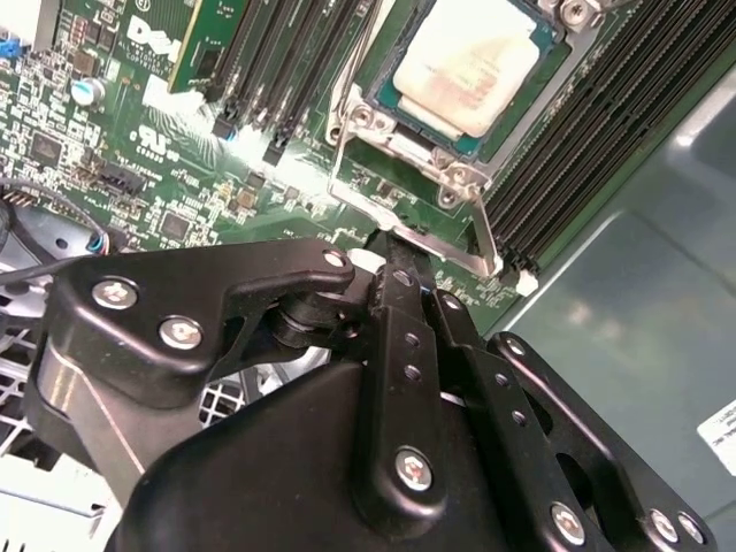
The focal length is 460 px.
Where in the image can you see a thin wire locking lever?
(480, 225)

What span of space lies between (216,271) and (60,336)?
1.11 inches

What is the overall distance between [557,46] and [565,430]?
0.139m

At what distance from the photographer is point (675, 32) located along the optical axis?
167 mm

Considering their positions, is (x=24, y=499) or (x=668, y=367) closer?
(x=668, y=367)

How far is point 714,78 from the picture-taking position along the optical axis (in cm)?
17.6

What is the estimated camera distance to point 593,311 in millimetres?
187

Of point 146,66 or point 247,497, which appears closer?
point 247,497

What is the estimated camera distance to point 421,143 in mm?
184

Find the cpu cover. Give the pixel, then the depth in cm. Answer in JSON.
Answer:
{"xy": [428, 160], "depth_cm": 18.8}

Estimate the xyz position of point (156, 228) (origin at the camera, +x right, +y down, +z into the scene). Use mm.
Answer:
(-96, -21, 208)

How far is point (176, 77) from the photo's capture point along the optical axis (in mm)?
143

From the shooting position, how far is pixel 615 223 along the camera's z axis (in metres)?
0.196

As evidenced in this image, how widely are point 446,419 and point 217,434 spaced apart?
4.4 cm

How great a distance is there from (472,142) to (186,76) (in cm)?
10.8

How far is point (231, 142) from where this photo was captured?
6.86 inches

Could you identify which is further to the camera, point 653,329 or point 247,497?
point 653,329

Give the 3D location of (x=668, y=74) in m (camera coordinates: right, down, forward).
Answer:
(0.117, -0.077, 0.174)

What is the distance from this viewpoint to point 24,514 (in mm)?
186
